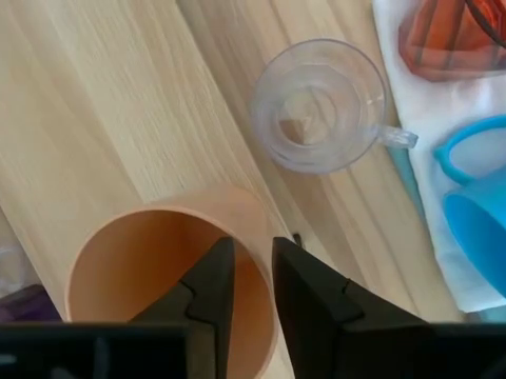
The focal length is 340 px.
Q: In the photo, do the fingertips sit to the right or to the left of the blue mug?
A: Left.
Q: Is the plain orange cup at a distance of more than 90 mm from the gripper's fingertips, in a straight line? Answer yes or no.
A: No.
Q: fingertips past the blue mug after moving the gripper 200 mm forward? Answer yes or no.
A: Yes.
